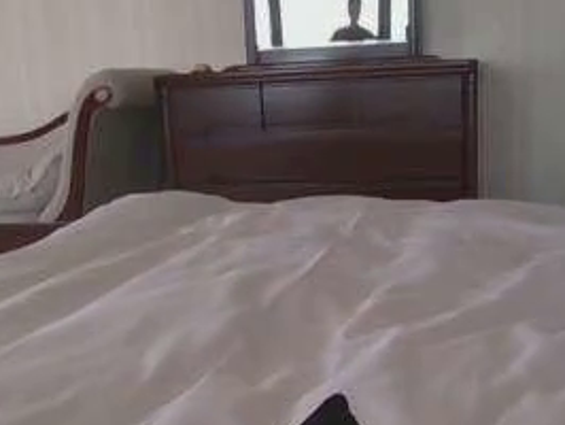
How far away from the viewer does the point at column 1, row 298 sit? Approx. 91.7cm
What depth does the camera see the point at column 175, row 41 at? Approx. 359.3cm
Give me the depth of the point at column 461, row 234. Approx. 118.0cm
